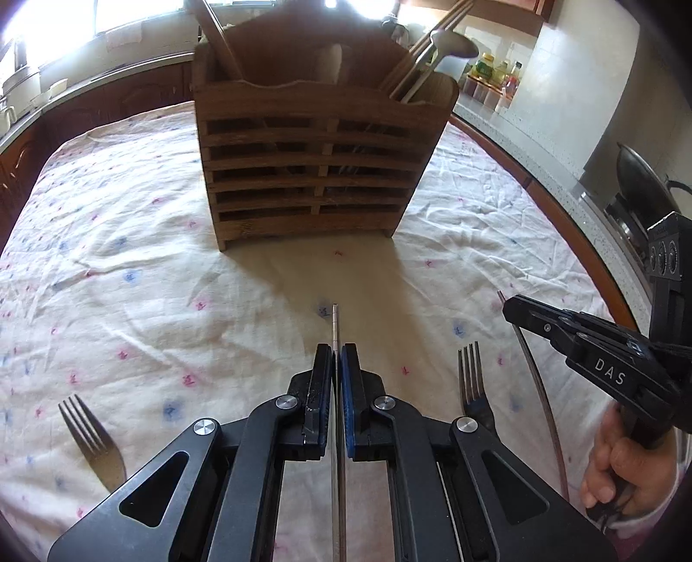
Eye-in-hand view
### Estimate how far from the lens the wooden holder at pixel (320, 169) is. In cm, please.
roughly 14.8 centimeters

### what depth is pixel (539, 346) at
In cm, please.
roughly 18.0 centimeters

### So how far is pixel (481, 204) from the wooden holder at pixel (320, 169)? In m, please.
roughly 0.242 meters

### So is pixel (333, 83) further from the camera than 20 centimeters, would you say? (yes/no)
no

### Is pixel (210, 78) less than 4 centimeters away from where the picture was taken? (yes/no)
no

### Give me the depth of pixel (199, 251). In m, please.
roughly 0.171 meters

